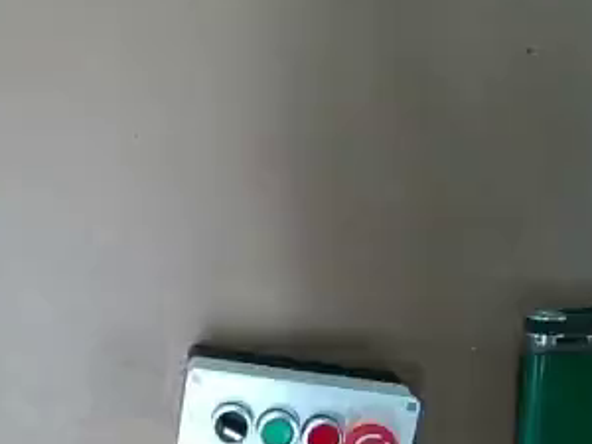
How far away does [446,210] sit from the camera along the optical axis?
0.620 metres

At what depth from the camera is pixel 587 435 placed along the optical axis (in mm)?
588

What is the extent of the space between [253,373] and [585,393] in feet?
0.798

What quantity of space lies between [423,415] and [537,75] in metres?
0.277

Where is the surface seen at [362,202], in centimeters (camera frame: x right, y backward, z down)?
(4.9, -60.9, -1.4)

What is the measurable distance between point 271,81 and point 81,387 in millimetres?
282

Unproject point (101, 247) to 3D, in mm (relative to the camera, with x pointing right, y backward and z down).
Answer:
(-152, -585, 20)

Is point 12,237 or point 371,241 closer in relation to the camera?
point 12,237

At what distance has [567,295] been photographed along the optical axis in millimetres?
640

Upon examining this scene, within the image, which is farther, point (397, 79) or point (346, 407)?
point (397, 79)

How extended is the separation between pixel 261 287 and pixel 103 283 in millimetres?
124

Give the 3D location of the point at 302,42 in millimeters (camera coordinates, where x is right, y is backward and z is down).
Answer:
(3, -591, -132)

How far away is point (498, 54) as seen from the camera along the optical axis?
0.612 metres

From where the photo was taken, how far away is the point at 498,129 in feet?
2.028

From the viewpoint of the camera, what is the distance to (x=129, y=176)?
0.582 m

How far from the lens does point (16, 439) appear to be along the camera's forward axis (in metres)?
0.590

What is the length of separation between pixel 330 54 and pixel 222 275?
0.185 metres

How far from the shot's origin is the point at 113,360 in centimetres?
59.5

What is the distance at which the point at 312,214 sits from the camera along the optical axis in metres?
0.605

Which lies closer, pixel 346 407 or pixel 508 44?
pixel 346 407

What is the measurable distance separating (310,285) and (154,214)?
0.134m
